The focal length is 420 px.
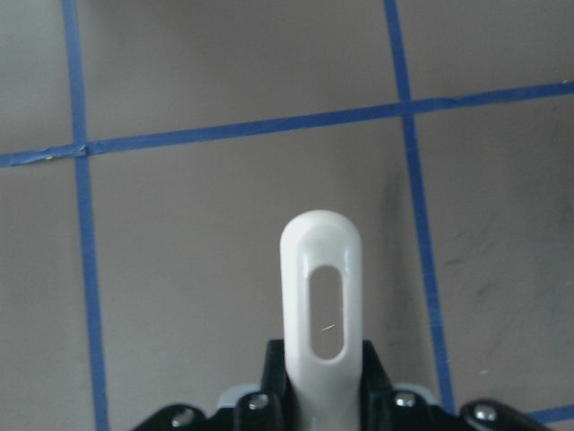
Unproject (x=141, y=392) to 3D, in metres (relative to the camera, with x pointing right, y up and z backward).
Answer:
(-0.103, -0.124, -0.293)

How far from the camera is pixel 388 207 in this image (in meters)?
0.309

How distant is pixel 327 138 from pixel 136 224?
0.505ft

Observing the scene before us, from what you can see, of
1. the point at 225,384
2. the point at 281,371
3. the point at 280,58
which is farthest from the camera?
the point at 280,58

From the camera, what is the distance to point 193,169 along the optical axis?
307 millimetres

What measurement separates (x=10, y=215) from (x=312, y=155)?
22.4 centimetres

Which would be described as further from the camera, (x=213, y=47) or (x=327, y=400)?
(x=213, y=47)

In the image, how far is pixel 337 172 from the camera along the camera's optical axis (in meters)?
0.310

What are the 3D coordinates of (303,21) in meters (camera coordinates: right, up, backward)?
(0.012, 0.150, -0.318)

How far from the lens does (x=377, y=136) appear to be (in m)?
0.314

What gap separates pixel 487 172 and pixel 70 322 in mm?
324

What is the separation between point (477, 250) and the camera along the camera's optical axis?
0.310 metres

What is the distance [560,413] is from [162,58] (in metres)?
0.395

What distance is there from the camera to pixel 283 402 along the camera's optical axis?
0.411 feet

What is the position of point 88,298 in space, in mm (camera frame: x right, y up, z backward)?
(-142, -58, -296)

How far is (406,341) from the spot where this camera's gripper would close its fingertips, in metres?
0.164

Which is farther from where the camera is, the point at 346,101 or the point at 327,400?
the point at 346,101

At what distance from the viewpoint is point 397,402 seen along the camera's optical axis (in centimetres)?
11.2

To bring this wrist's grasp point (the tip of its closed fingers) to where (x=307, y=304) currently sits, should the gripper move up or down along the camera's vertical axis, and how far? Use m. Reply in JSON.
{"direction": "up", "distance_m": 0.029}

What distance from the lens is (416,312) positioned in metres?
0.304

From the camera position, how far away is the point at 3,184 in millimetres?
301

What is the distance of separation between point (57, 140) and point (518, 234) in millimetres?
349

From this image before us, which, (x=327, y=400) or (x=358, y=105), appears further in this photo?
(x=358, y=105)

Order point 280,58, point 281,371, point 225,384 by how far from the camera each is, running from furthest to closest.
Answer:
1. point 280,58
2. point 225,384
3. point 281,371

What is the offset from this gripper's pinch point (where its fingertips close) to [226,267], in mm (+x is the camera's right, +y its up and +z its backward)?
(-57, 22, -141)

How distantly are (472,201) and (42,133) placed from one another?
322mm

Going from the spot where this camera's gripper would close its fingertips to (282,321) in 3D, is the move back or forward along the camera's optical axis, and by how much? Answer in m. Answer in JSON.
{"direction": "forward", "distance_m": 0.140}
